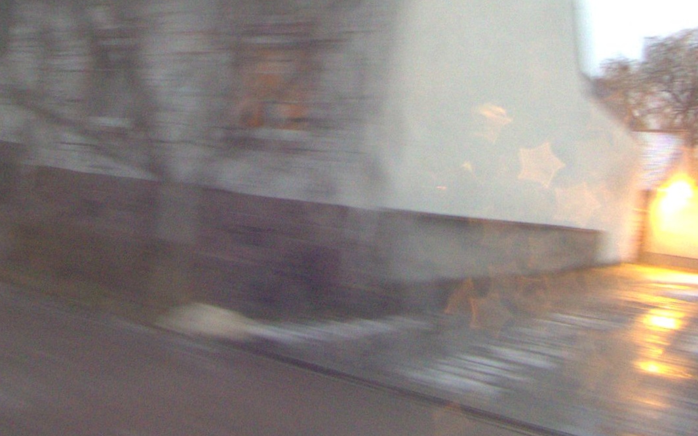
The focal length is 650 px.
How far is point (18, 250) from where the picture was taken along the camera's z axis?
22.2 feet

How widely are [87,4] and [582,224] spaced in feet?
48.9

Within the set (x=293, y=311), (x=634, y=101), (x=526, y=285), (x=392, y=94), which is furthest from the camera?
(x=634, y=101)

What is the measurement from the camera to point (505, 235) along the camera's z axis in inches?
499

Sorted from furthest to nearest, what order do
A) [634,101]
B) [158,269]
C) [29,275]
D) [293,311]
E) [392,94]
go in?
[634,101] > [392,94] > [293,311] > [29,275] > [158,269]

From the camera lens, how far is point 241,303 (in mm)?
6748

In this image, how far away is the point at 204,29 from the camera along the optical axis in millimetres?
5602

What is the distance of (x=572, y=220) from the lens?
55.3ft

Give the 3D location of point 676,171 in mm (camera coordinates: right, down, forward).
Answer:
(15019, -2074, 31390)

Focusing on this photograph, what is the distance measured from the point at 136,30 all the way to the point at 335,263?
3.38 meters

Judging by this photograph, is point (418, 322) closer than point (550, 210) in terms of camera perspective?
Yes

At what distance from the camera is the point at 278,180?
9.64 meters

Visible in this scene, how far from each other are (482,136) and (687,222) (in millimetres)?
18575

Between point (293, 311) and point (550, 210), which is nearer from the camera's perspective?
point (293, 311)

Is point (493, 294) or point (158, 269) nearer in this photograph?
point (158, 269)

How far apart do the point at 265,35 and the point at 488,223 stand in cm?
711

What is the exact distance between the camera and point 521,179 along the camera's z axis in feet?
43.7

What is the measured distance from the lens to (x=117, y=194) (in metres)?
11.1

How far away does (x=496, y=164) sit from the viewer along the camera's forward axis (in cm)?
1211

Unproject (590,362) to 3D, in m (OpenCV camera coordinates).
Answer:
(2.37, 1.37, 6.71)

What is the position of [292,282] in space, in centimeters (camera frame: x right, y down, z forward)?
(-65, 70, 732)

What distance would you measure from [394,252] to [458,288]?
197 cm

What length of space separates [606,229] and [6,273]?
17828mm
